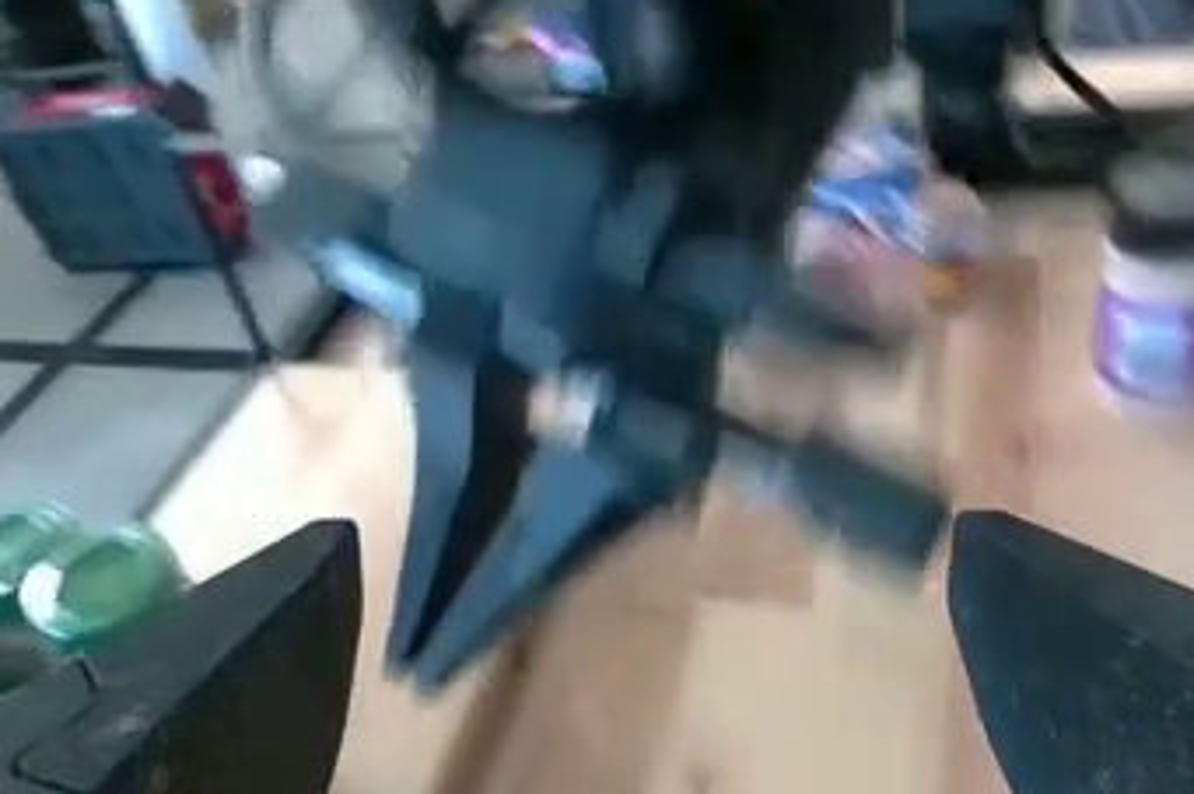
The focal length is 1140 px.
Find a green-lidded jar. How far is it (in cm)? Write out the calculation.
Location: (117, 575)
Edges: (33, 625), (169, 546)
Span in the image = √((169 - 33)² + (625 - 546)²) = 157 px
Physical span ≈ 4.4 cm
Distance from the camera = focal length · physical span / span in the image = 1140 · 4.4 / 157 = 31.9 cm
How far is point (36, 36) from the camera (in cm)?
342.1
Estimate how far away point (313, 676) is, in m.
0.09
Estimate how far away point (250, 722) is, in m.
0.08
